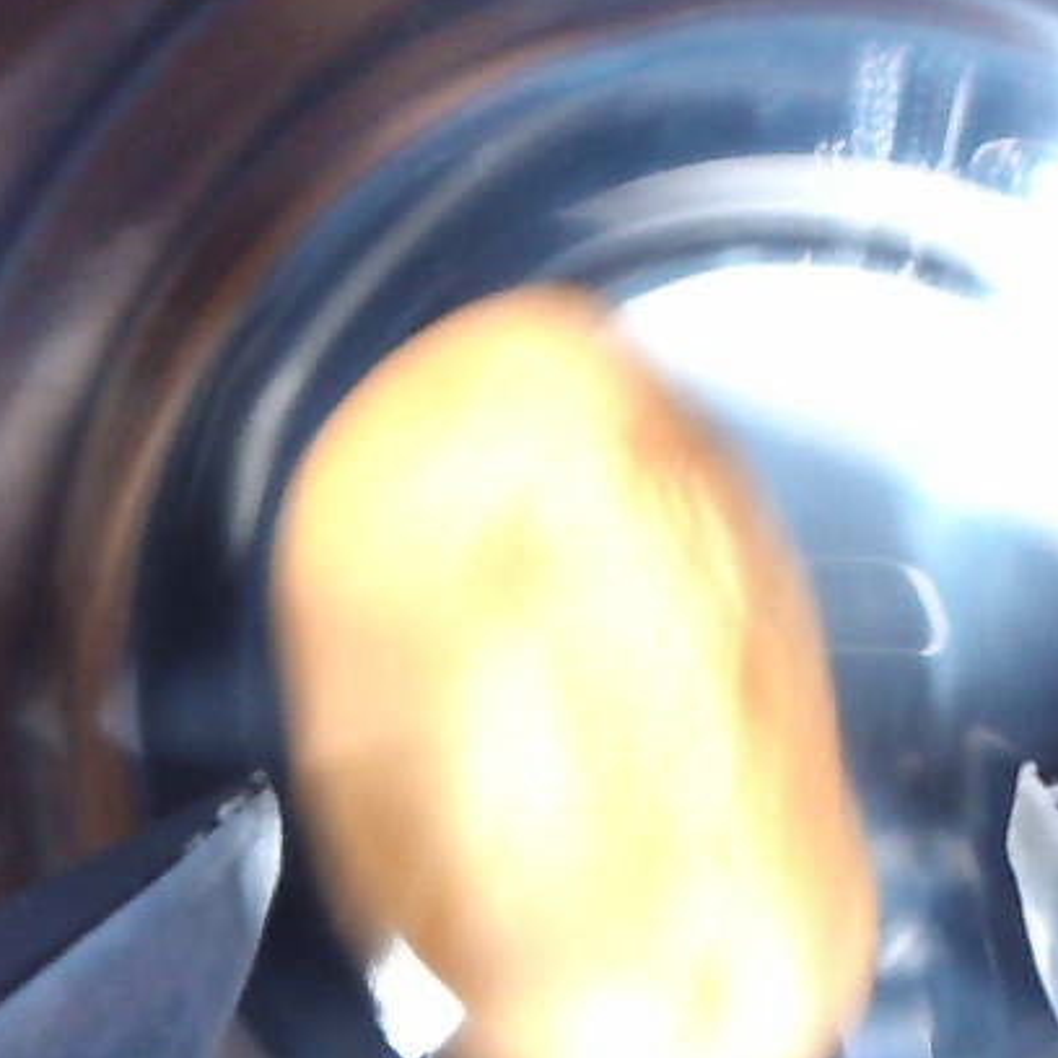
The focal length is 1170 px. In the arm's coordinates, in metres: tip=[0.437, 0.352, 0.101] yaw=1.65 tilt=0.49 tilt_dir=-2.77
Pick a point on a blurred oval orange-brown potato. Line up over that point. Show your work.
Blurred oval orange-brown potato: at (556, 717)
Where the gripper would land: (667, 808)
Gap right in the image: about -0.009 m
Gap up in the image: about 0.011 m
Image right, in the arm's axes = (cos(yaw), sin(yaw)) = (cos(1.65), sin(1.65)) = (-0.079, 0.997)
Image up, in the arm's axes = (-sin(yaw), cos(yaw)) = (-0.997, -0.079)
Move = gap right * image right + gap up * image up = -0.009 * (-0.079, 0.997) + 0.011 * (-0.997, -0.079) = (-0.010, -0.010) m
New position = tip + move = (0.437, 0.352) + (-0.010, -0.010) = (0.427, 0.342) m
Distance to move = sqrt((-0.010)^2 + (-0.010)^2) = 0.014 m
Already lined up (within 0.02 m)? 0.014 < 0.02, so yes
